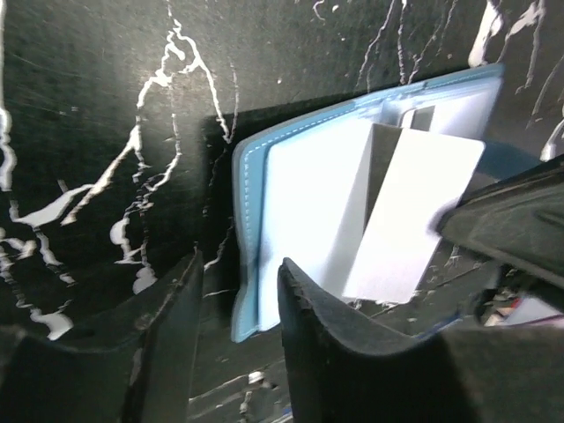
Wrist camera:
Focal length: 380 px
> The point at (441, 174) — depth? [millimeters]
Around 163 millimeters.
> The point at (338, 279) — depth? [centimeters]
Depth: 18.6 centimeters.
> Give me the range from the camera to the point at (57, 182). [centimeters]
Maybe 10.1 centimeters.
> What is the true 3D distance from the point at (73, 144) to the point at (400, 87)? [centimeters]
That's roughly 12.8 centimeters.
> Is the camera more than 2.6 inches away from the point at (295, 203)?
Yes
